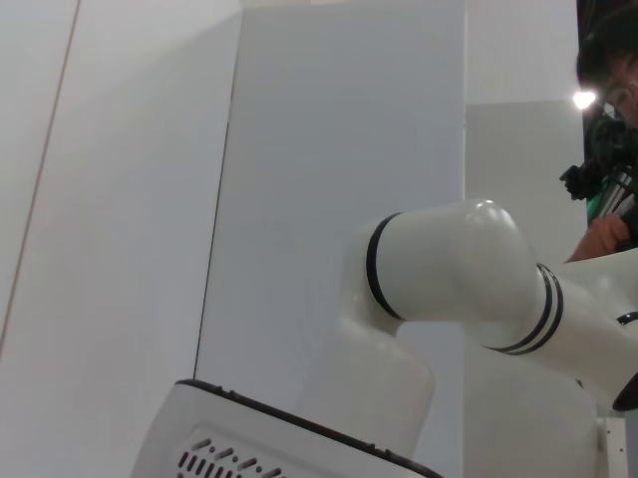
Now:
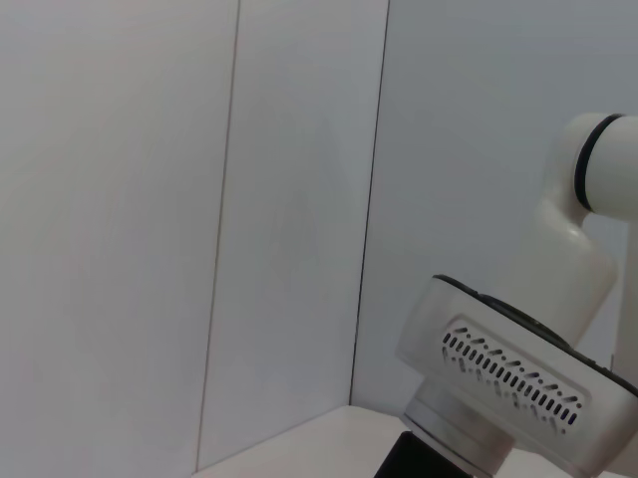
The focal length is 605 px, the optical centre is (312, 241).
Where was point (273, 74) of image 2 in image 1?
[87, 233]
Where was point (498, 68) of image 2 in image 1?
[331, 247]
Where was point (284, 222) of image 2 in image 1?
[86, 410]
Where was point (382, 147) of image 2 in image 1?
[213, 324]
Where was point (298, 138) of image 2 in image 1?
[113, 308]
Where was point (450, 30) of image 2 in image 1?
[283, 209]
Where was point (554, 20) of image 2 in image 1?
[381, 206]
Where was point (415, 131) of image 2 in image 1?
[249, 307]
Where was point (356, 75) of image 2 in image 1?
[186, 245]
